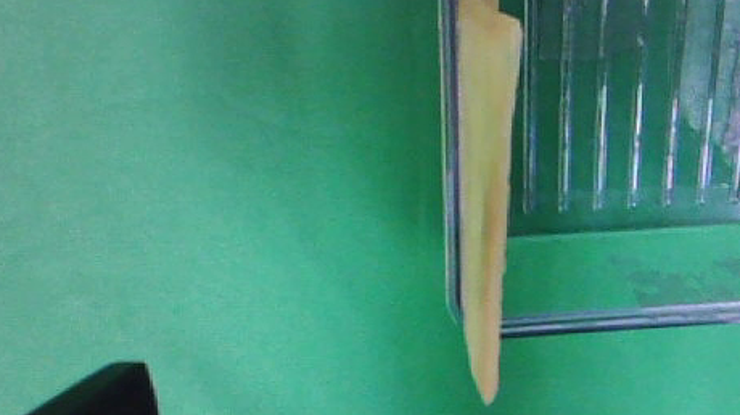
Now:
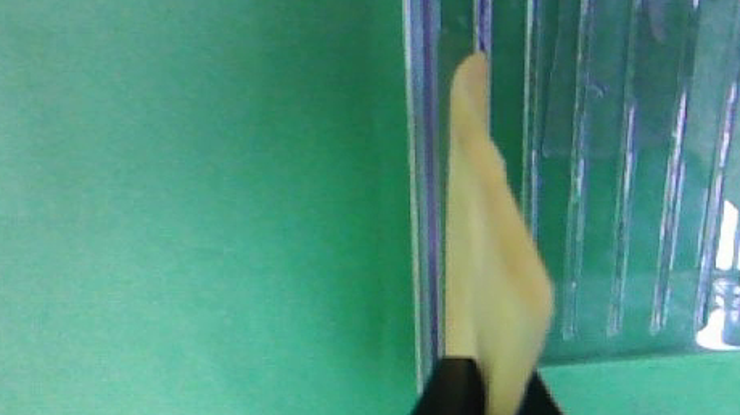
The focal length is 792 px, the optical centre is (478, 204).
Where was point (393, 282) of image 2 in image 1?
[426, 160]
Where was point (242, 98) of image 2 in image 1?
[316, 10]
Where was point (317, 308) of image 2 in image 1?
[368, 179]
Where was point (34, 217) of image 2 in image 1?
[165, 99]
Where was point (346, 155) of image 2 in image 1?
[391, 55]
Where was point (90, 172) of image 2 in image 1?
[206, 65]
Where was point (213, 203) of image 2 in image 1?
[293, 91]
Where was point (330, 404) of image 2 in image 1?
[377, 261]
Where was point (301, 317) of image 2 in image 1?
[356, 187]
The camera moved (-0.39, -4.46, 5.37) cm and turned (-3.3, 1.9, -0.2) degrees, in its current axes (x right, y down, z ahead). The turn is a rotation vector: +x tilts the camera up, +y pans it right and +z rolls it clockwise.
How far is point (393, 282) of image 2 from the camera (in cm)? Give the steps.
Match in image 1: (426, 160)
Lens distortion: small
Without the rotation = (426, 160) rotated by (3.3, -1.9, 0.2) degrees = (399, 114)
Parallax in y = 114 - 282 = -168 px
Pixels from centre = 114 - 204 = -90 px
Depth = (focal length × move down - pixels from centre × move ahead) / parallax = (792 × (-4.46) - (-90) × 5.37) / (-168) = (-3532.32 - (-483.3)) / (-168) = -3049.02 / (-168) = 18.1 cm
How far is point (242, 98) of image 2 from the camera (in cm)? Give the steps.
Match in image 1: (316, 10)
Lens distortion: small
Without the rotation = (316, 10) rotated by (3.3, -1.9, 0.2) degrees = (286, -41)
Parallax in y = -41 - 98 = -139 px
Pixels from centre = -41 - 204 = -245 px
Depth = (focal length × move down - pixels from centre × move ahead) / parallax = (792 × (-4.46) - (-245) × 5.37) / (-139) = (-3532.32 - (-1315.65)) / (-139) = -2216.67 / (-139) = 15.9 cm
